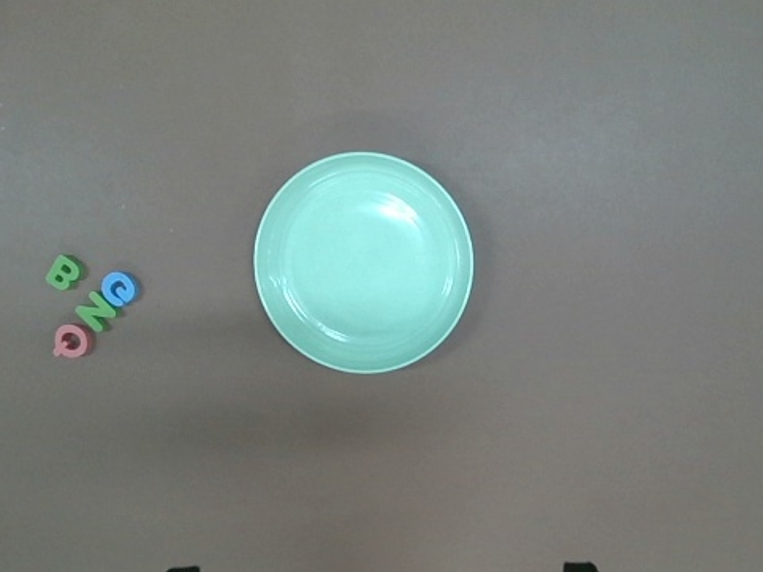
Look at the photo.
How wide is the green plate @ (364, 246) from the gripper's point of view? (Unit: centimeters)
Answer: 19.8 centimeters.
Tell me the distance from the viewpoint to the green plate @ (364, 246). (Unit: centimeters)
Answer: 57.1 centimeters.
